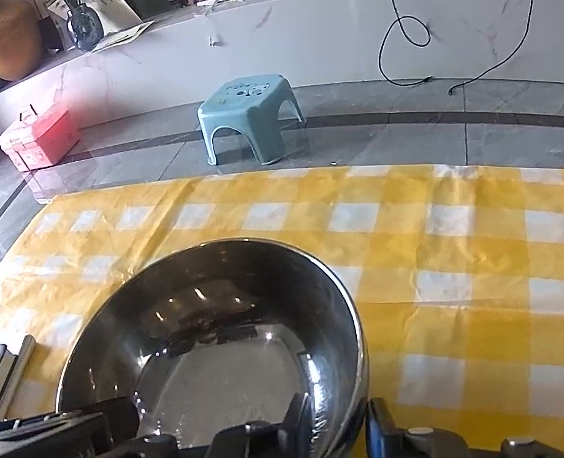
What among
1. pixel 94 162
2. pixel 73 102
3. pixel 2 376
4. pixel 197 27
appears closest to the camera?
pixel 2 376

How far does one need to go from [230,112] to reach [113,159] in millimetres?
584

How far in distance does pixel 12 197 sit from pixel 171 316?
1.712 metres

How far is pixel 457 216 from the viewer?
0.896ft

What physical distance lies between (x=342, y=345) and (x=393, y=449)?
0.208 ft

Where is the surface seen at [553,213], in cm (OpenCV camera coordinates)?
(16.9, -1.5, 25.3)

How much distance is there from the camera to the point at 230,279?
18.4 centimetres

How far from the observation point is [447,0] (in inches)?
42.12

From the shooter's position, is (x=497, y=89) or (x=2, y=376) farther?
(x=497, y=89)

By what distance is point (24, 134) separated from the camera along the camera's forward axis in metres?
1.515

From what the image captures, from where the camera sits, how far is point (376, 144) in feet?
3.566

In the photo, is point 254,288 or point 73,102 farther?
point 73,102

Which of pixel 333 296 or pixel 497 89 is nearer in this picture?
pixel 333 296

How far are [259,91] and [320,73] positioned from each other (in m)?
0.312

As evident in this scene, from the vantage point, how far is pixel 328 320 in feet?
0.518

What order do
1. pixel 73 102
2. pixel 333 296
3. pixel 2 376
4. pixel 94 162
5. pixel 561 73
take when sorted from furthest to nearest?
pixel 73 102, pixel 94 162, pixel 561 73, pixel 2 376, pixel 333 296

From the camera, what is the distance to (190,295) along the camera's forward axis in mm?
187

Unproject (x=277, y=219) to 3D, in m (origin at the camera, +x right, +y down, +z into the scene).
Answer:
(-0.003, -0.007, 0.317)

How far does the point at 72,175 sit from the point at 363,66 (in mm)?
1012

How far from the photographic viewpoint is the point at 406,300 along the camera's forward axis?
237mm

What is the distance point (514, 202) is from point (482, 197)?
2.2 cm

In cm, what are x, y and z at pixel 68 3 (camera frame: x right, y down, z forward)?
(-81.6, -86.8, 145.4)

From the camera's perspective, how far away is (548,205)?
0.849 feet
